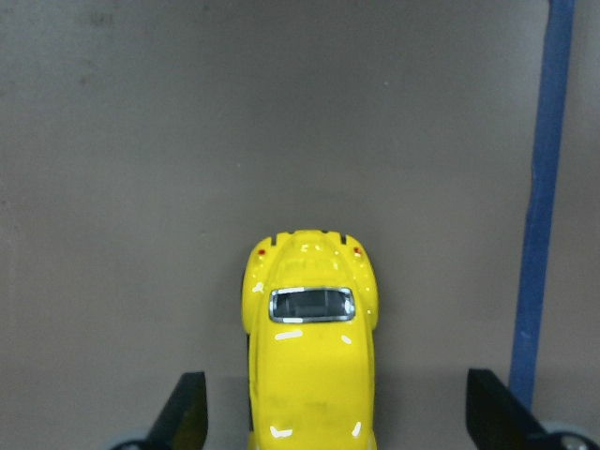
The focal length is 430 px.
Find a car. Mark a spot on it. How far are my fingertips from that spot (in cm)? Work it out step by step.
Where the fingertips would meet: pixel (335, 385), depth ≈ 16.0 cm
Car: pixel (309, 286), depth ≈ 13.9 cm
Ahead = object depth - fingertip depth = 13.9 - 16.0 = -2.1 cm
Right of the fingertips ≈ -0.9 cm
Down from the fingertips ≈ -3.9 cm
Total distance = √(ahead² + right² + down²) = √((-2.1)² + (-0.9)² + (-3.9)²) = 4.5 cm
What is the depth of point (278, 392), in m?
0.131
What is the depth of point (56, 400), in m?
0.168
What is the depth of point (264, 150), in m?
0.162
